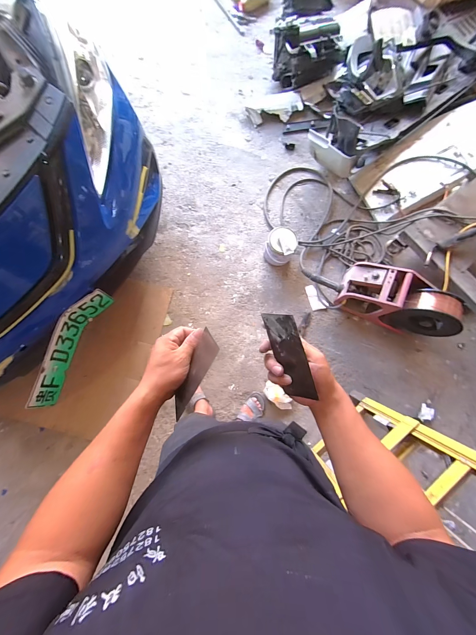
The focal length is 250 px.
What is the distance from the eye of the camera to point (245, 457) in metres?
0.31

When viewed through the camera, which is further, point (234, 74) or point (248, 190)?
point (234, 74)

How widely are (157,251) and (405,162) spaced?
169.9 centimetres

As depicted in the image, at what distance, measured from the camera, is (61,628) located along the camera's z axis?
15.8cm

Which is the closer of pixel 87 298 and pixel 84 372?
pixel 87 298

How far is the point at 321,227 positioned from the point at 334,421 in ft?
4.64

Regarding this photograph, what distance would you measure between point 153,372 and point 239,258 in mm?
1208

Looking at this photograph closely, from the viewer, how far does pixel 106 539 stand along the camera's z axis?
0.30m

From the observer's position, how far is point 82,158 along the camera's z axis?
767 mm

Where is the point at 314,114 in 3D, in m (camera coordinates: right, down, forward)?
(0.529, -1.405, 1.717)

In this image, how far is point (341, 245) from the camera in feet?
4.88

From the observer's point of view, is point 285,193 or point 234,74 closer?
point 285,193

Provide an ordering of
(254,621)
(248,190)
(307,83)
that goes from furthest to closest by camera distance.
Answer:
(307,83) > (248,190) > (254,621)

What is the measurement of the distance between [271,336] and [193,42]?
2692mm

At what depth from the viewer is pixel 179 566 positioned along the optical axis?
18.0 cm

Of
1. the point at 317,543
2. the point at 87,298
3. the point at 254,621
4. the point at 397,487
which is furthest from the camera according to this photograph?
the point at 87,298

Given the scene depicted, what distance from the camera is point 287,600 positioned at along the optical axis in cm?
16.5

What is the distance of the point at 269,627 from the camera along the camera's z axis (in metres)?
0.15

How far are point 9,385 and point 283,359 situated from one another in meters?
1.46

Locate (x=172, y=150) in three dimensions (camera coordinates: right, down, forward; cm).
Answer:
(-43.1, -110.5, 163.7)

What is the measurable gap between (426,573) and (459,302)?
121.8 centimetres

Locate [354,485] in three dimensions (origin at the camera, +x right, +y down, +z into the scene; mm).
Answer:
(155, 225, 327)

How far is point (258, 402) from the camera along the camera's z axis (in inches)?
49.82
